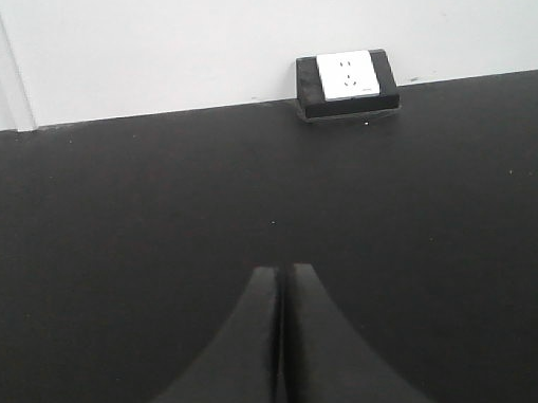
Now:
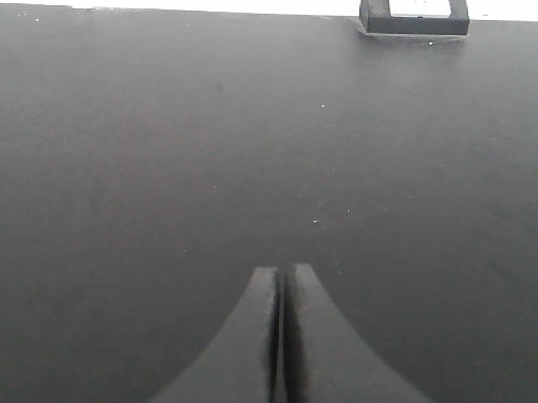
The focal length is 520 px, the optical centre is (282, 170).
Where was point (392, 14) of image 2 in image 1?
[327, 99]
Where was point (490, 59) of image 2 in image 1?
[422, 135]
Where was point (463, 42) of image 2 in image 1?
[395, 117]
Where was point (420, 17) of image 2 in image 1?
[352, 98]
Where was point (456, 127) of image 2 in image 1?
[397, 226]
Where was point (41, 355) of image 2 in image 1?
out of view
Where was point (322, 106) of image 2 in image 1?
[272, 220]
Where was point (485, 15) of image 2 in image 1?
[413, 79]
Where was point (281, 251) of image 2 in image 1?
out of view
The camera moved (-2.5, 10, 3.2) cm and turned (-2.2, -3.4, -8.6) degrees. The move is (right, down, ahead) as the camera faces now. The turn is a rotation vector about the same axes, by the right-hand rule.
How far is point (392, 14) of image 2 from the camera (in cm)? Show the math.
Match in image 1: (327, 99)
Lens distortion: small
Without the rotation = (327, 99) rotated by (2.2, 3.4, 8.6) degrees = (370, 88)
Disparity in y = 88 − 14 = 74 px
Pixels from centre = 88 − 170 = -82 px
Depth = (focal length × move down − pixels from centre × move ahead) / disparity = (520 × 10 − (-82) × 3.2) / 74 = (5200 − (-262.4)) / 74 = 5462.4 / 74 = 73.8 cm
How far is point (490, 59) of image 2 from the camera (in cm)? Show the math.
Match in image 1: (422, 135)
Lens distortion: small
Without the rotation = (422, 135) rotated by (2.2, 3.4, 8.6) degrees = (461, 138)
Disparity in y = 138 − 59 = 79 px
Pixels from centre = 138 − 170 = -32 px
Depth = (focal length × move down − pixels from centre × move ahead) / disparity = (520 × 10 − (-32) × 3.2) / 79 = (5200 − (-102.4)) / 79 = 5302.4 / 79 = 67.1 cm
